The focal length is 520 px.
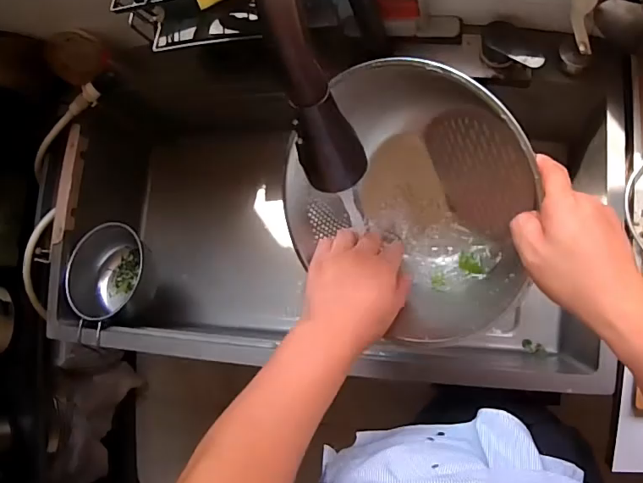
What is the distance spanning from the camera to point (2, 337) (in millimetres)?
1054

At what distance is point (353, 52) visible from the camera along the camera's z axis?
0.608m

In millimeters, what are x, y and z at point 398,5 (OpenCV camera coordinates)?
(79, -285, 578)

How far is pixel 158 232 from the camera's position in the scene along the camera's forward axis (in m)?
0.924

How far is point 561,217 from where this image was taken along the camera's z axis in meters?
0.330

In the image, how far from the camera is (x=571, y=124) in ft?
2.122

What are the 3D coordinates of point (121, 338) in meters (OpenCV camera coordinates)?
(-0.285, 0.124, 0.686)

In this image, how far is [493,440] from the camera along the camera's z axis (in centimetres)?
39.5

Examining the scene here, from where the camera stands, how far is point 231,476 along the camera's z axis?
0.299 m

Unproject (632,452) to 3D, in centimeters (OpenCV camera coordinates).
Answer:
(34.1, 23.2, 47.0)

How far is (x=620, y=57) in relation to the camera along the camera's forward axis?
1.778 ft

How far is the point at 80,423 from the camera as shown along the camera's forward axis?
127.2 cm
